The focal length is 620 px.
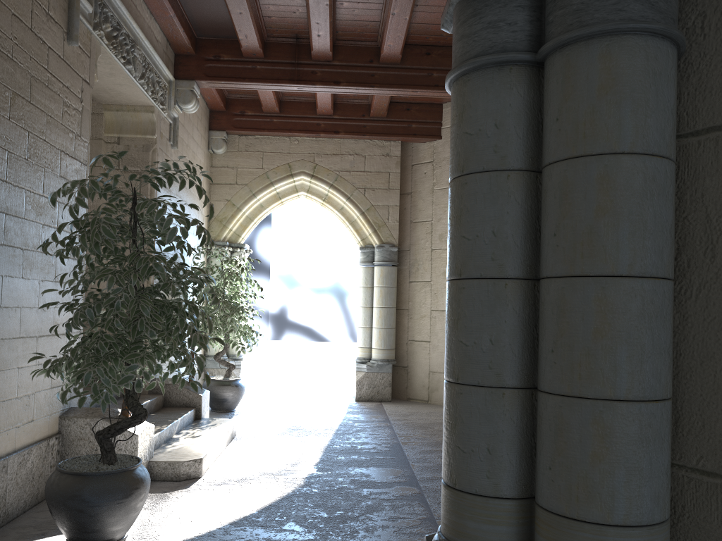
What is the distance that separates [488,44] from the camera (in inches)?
53.2

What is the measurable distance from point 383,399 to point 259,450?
2.77 metres

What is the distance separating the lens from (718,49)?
1.24 metres

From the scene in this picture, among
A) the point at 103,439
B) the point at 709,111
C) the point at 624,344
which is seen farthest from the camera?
the point at 103,439

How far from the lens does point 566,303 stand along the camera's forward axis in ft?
3.99

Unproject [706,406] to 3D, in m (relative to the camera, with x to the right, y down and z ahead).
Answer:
(0.68, 0.21, 1.23)

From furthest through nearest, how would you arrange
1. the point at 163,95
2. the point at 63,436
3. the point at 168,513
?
the point at 163,95 > the point at 63,436 > the point at 168,513

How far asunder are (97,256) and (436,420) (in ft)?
13.0

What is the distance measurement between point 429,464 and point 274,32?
373 cm

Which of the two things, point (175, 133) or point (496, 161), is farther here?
point (175, 133)

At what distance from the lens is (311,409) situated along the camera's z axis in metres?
6.26

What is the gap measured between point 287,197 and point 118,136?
2518mm

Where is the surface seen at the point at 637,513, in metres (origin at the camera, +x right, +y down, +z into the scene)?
(0.51, 0.40, 1.16)

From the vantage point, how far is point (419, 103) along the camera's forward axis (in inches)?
273

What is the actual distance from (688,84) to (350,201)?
5809 millimetres

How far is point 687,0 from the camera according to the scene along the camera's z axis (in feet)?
4.27

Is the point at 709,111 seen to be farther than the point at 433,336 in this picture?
No

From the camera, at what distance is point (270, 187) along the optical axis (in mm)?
6972

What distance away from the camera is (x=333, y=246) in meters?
8.86

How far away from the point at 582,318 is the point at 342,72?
4.71m

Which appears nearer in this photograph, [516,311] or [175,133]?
[516,311]

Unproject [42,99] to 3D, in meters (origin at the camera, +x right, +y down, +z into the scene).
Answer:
(-1.54, -0.97, 3.01)

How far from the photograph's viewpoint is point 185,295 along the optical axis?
3000 millimetres
